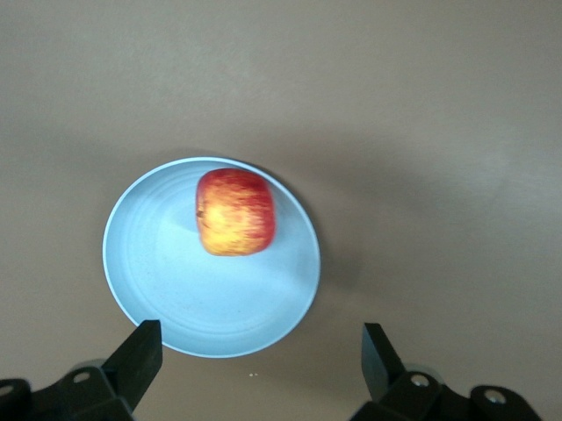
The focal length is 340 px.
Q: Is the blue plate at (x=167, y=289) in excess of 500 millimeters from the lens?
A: no
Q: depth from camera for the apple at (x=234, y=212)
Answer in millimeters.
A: approximately 256 millimeters
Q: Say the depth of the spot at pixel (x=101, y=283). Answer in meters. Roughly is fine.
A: approximately 0.35 meters
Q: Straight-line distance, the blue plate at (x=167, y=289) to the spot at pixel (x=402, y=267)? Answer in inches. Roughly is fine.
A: approximately 9 inches
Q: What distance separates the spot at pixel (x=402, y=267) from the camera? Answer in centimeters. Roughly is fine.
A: approximately 34 centimeters
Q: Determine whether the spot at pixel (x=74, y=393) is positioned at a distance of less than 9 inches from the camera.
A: yes
